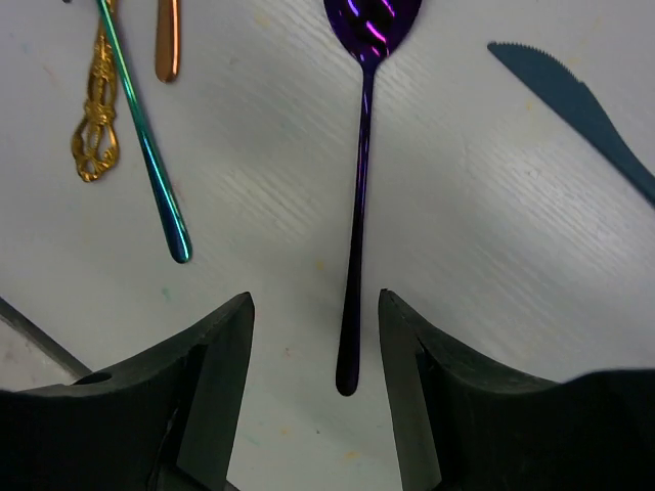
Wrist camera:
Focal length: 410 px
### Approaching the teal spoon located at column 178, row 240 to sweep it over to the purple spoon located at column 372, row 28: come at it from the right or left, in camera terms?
Left.

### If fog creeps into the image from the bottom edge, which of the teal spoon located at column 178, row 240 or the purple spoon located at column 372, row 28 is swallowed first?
The teal spoon.

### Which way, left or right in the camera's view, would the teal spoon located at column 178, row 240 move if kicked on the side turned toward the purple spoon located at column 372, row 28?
Left.

